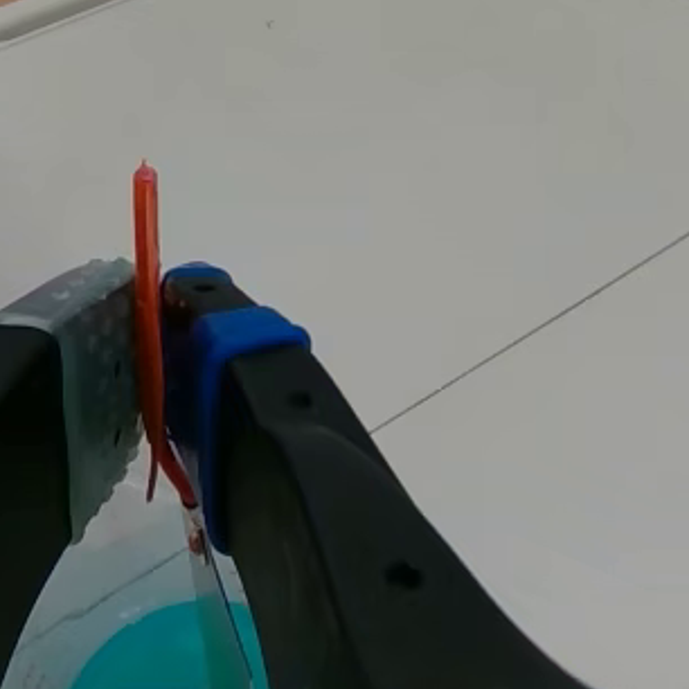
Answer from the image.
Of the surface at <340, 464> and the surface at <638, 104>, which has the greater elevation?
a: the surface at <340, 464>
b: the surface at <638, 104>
a
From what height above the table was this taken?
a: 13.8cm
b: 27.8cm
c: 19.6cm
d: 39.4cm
b
